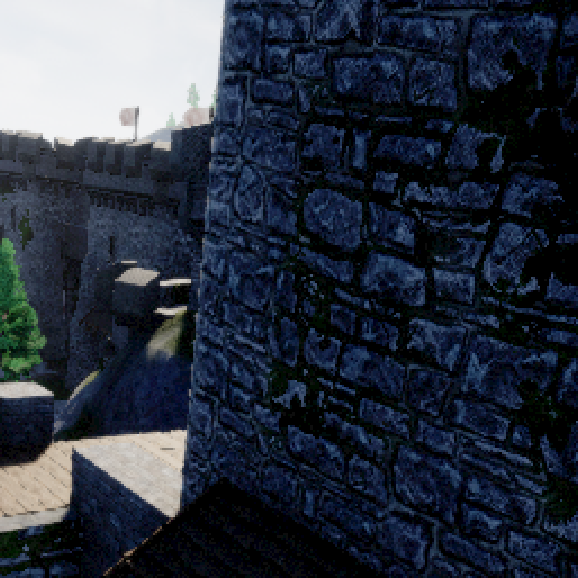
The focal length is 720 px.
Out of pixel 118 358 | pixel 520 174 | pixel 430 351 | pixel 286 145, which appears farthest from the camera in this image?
pixel 118 358

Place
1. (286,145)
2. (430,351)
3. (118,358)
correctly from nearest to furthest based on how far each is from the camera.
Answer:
1. (430,351)
2. (286,145)
3. (118,358)

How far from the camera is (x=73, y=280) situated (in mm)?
64312

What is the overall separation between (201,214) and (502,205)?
941 inches

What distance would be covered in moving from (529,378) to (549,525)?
1173mm

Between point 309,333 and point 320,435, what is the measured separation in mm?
1059

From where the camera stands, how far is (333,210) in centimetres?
738

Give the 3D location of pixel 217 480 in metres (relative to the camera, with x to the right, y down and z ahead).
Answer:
(-0.87, 2.40, 8.77)

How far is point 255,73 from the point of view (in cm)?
842

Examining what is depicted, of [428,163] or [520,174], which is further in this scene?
[428,163]

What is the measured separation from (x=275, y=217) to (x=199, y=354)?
216 centimetres

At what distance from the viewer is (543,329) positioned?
548cm

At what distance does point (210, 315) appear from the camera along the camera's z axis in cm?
896

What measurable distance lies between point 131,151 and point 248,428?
41549 millimetres

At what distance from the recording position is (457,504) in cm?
596

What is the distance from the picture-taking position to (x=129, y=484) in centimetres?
1038

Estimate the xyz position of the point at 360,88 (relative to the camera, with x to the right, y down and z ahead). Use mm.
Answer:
(714, -1756, 7173)

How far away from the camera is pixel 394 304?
6.69 metres

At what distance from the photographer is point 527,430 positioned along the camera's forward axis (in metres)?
5.50

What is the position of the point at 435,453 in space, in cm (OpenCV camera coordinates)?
(132, 148, 619)

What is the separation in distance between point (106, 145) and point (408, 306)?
4626 cm

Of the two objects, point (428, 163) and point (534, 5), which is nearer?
point (534, 5)

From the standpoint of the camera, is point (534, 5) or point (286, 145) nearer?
point (534, 5)
